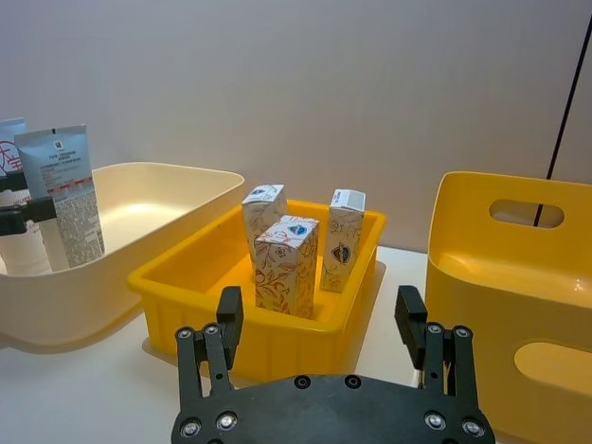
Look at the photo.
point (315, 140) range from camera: 514 millimeters.
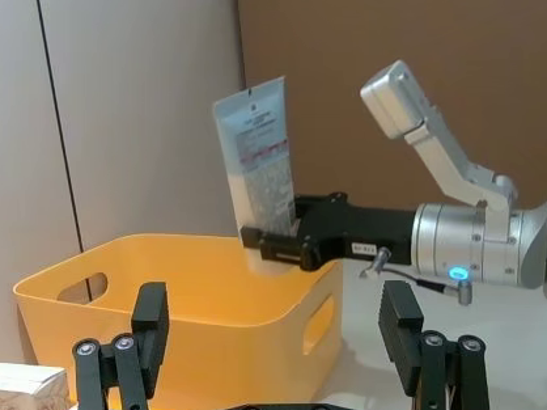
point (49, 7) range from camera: 535 millimeters.
